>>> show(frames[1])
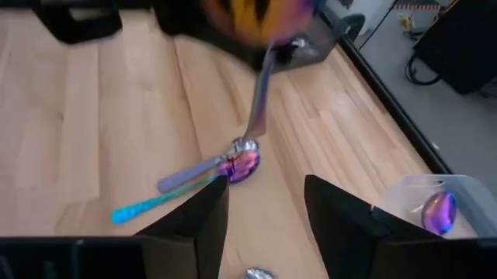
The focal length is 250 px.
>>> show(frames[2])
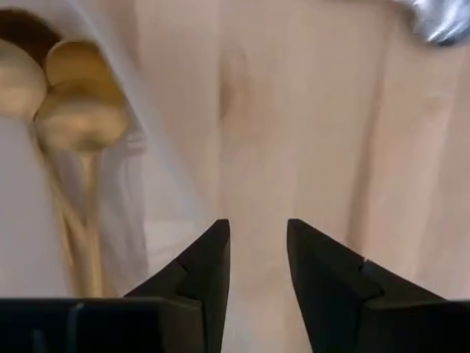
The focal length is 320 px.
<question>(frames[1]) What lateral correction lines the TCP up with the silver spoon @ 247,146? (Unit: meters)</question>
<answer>0.01 meters to the left</answer>
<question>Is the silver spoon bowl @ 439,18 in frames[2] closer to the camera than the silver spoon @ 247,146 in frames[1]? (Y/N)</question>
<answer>Y</answer>
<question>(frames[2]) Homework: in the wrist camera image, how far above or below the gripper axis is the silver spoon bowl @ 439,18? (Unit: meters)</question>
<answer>0.07 meters up</answer>
